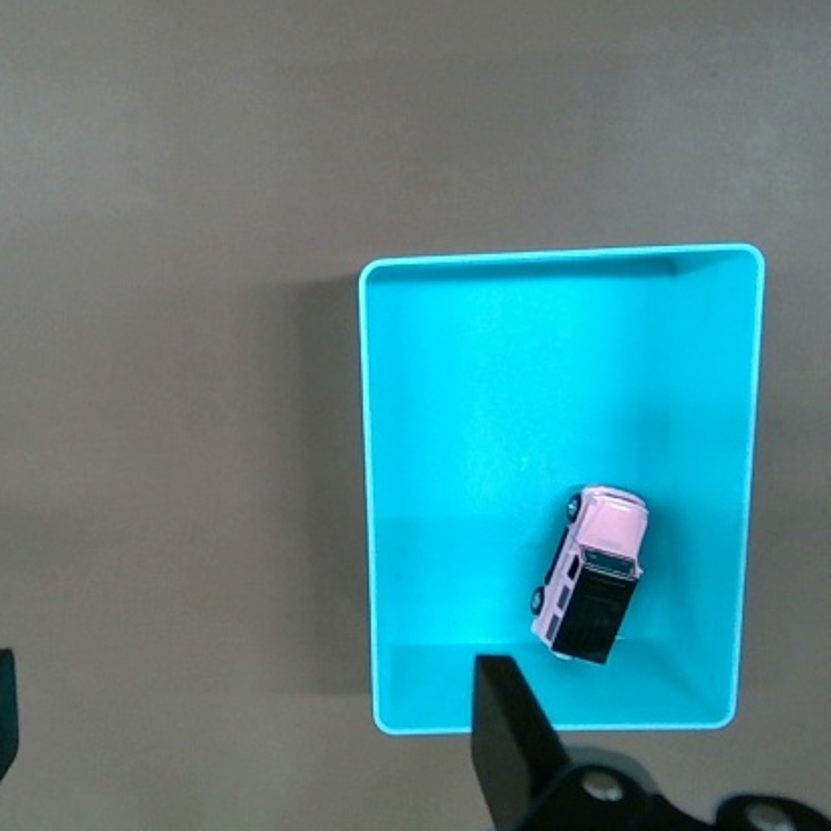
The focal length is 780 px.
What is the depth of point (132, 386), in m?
0.589
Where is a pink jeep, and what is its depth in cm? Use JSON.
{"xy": [591, 577], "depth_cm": 54.5}
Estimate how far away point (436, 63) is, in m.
0.534
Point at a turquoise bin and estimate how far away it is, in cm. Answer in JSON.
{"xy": [529, 376], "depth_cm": 57.3}
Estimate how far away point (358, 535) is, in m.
0.604
